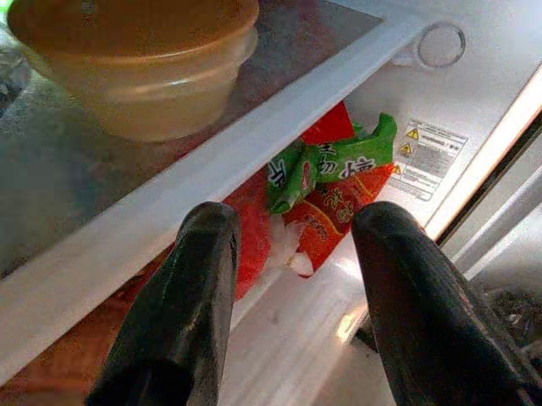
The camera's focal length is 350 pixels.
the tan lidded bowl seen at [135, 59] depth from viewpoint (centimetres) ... 14.7
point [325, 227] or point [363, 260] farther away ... point [325, 227]
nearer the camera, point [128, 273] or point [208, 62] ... point [128, 273]
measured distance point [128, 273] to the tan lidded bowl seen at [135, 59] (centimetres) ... 9.2
